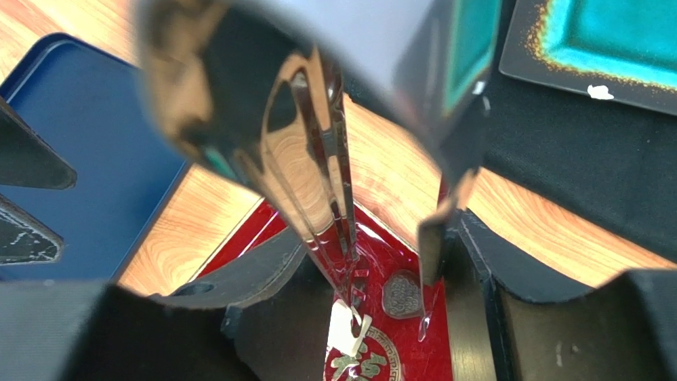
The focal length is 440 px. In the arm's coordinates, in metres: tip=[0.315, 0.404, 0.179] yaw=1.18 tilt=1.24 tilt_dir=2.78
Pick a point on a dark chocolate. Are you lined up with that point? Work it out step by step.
Dark chocolate: at (402, 293)
Where the gripper would land, going straight down: (411, 264)
Error right in the picture ≈ -0.005 m
Error up in the picture ≈ -0.020 m
Picture right, in the arm's axes = (cos(yaw), sin(yaw)) = (cos(1.18), sin(1.18)) = (0.381, 0.925)
Picture up, in the arm's axes = (-sin(yaw), cos(yaw)) = (-0.925, 0.381)
Move = error right × picture right + error up × picture up = -0.005 × (0.381, 0.925) + (-0.020) × (-0.925, 0.381) = (0.017, -0.012) m
New position = tip + move = (0.315, 0.404) + (0.017, -0.012) = (0.332, 0.392) m
Length of the move = √(0.017² + (-0.012)²) = 0.021 m
Lined up (within 0.02 m)? 0.021 ≥ 0.02, so no
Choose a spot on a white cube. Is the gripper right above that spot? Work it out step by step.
White cube: at (345, 329)
Where the gripper would land, going straight down: (411, 264)
Error right in the picture ≈ -0.042 m
Error up in the picture ≈ -0.041 m
Picture right, in the arm's axes = (cos(yaw), sin(yaw)) = (cos(1.18), sin(1.18)) = (0.381, 0.925)
Picture up, in the arm's axes = (-sin(yaw), cos(yaw)) = (-0.925, 0.381)
Move = error right × picture right + error up × picture up = -0.042 × (0.381, 0.925) + (-0.041) × (-0.925, 0.381) = (0.022, -0.054) m
New position = tip + move = (0.315, 0.404) + (0.022, -0.054) = (0.337, 0.350) m
Length of the move = √(0.022² + (-0.054)²) = 0.058 m
Lined up (within 0.02 m)? 0.058 ≥ 0.02, so no
